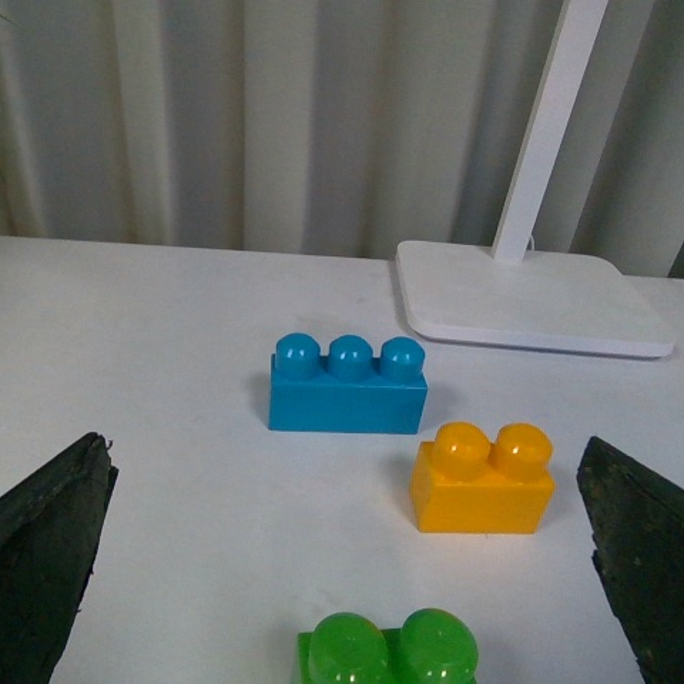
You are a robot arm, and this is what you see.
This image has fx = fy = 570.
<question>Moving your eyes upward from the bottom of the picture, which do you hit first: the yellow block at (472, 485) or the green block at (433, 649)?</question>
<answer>the green block</answer>
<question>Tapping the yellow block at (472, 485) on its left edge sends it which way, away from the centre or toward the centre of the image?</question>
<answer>away from the centre</answer>
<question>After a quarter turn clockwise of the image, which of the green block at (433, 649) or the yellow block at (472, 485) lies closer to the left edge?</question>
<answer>the green block</answer>
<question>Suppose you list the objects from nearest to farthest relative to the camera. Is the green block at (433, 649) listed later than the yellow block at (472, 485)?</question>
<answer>no</answer>
